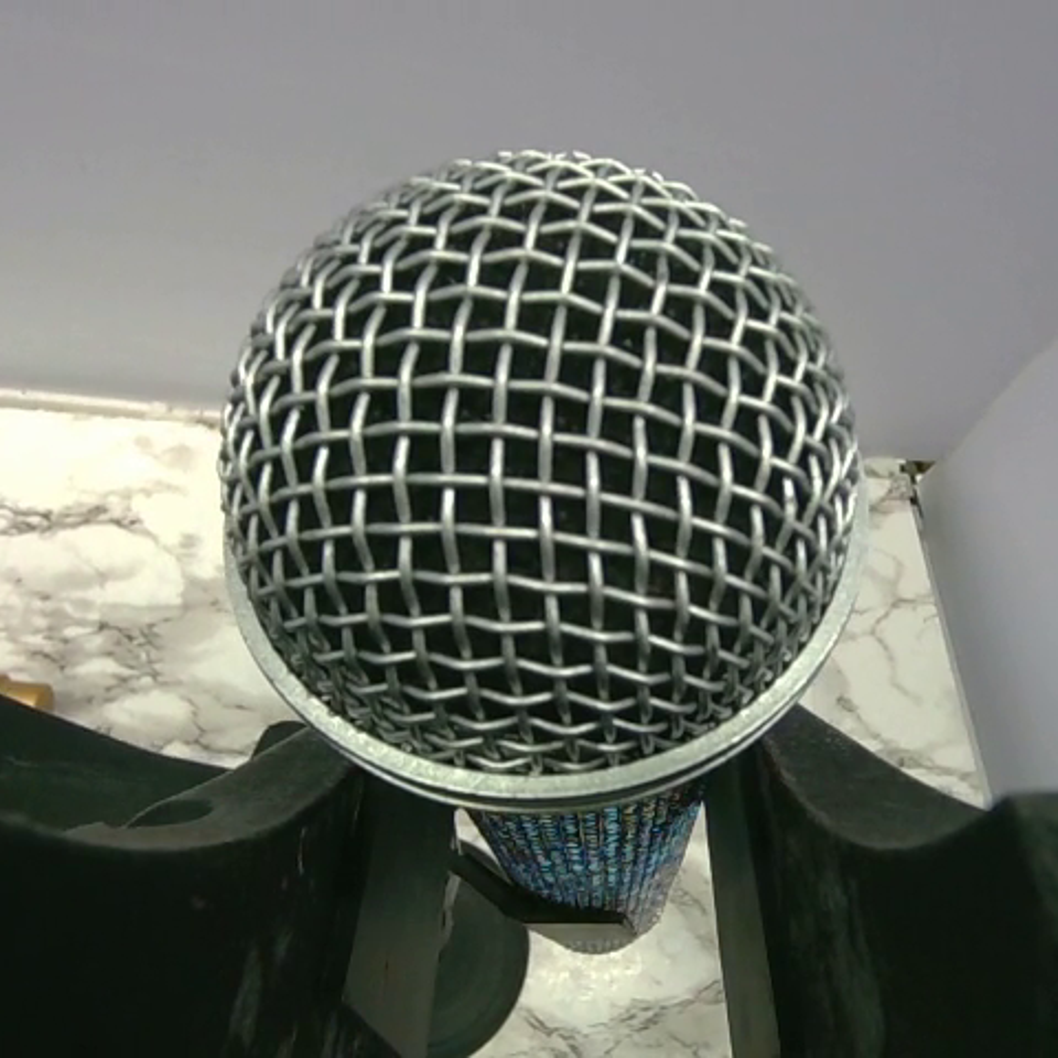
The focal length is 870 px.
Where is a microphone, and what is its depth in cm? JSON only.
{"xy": [541, 468], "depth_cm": 6.6}
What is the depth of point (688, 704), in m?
0.073
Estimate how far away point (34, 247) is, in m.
0.445
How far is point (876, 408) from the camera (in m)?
0.622
